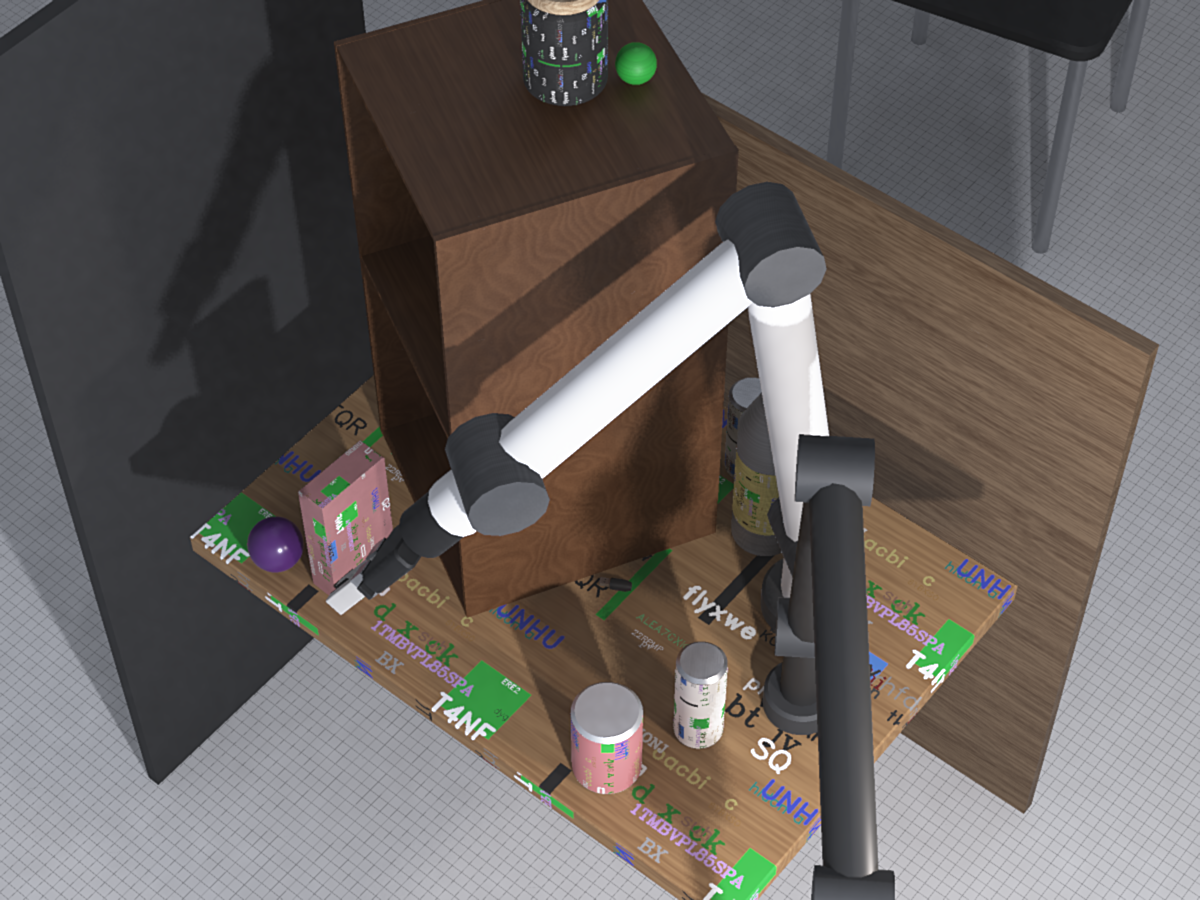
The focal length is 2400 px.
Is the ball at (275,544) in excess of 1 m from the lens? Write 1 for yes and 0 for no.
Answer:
1
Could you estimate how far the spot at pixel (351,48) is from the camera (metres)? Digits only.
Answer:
2.34
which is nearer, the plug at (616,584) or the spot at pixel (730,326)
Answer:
plug at (616,584)
